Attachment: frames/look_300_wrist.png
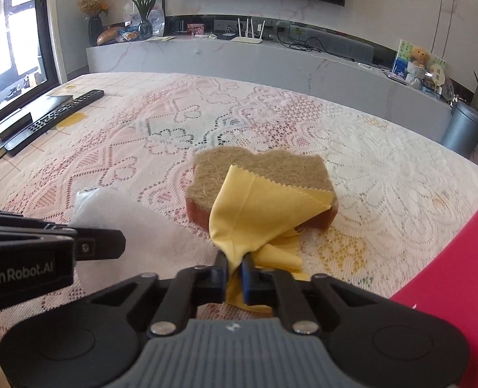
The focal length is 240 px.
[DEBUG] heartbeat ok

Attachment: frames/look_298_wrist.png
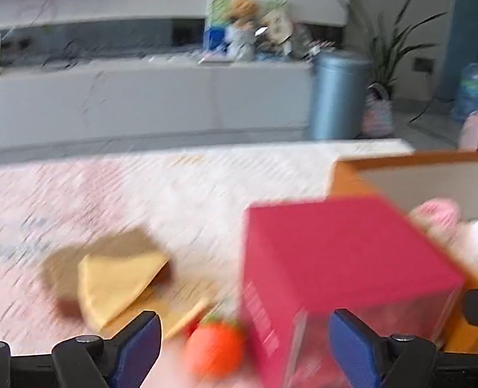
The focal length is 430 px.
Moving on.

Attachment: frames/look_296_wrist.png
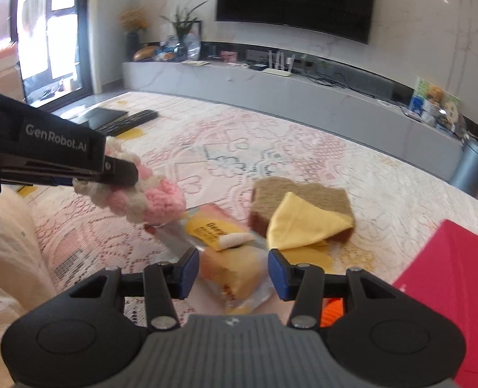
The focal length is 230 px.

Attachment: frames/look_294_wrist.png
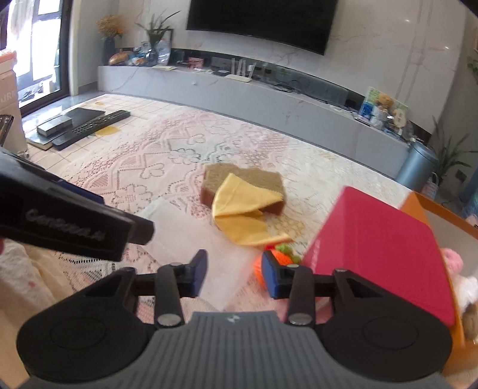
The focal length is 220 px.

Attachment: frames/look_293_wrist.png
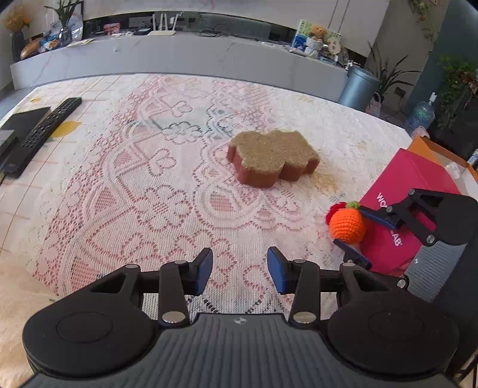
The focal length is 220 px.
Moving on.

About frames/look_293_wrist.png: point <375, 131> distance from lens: 48.8 centimetres
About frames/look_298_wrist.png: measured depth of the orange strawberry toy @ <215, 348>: 29.1 centimetres
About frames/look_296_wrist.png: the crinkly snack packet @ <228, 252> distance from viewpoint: 18.6 centimetres
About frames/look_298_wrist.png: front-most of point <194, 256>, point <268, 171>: point <194, 256>
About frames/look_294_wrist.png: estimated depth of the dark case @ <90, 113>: 48.0 centimetres
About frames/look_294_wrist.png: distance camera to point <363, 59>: 130.6 centimetres
